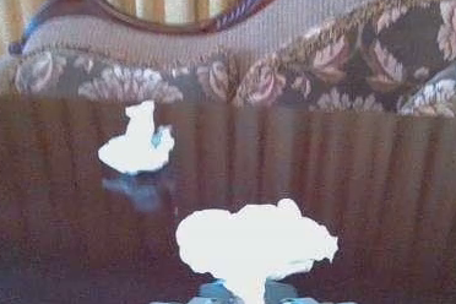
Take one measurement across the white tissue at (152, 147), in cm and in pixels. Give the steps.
Actual size ~ 3.9 cm
Edge pixels: (126, 130), (168, 158)
Apparent size = sqrt((168 - 126)**2 + (158 - 130)**2) = 50 px
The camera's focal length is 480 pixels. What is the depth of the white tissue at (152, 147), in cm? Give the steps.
Distance = focal length * actual size / apparent size = 480 * 3.9 / 50 = 37.4 cm
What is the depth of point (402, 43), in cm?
128.4
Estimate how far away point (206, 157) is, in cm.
40.3
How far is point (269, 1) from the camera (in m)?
1.569
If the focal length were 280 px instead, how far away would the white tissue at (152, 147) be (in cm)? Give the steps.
Distance = focal length * actual size / apparent size = 280 * 3.9 / 50 = 21.8 cm
